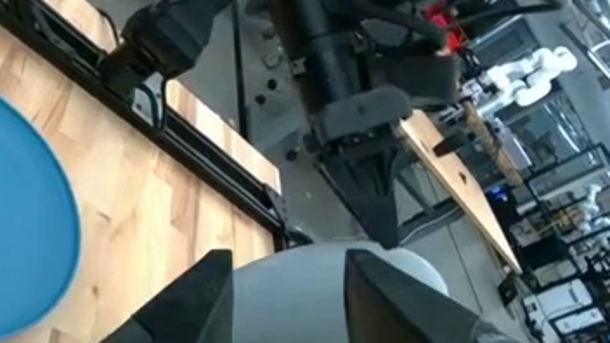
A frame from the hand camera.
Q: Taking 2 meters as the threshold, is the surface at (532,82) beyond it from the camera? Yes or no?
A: Yes
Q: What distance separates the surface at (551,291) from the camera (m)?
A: 5.32
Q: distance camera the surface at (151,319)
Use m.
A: 0.07
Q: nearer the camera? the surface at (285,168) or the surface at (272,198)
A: surface at (272,198)
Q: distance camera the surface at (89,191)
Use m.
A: 0.60
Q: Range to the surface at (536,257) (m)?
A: 5.35
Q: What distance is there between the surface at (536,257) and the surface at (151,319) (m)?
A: 5.73
